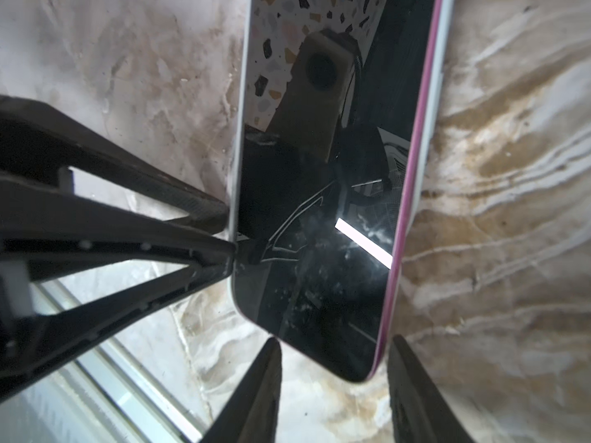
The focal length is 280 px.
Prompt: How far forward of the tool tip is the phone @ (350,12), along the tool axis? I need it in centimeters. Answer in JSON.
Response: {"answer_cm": 4.4}

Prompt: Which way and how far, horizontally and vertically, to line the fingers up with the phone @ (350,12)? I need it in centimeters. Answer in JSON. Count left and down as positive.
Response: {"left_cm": -0.6, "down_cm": -9.6}

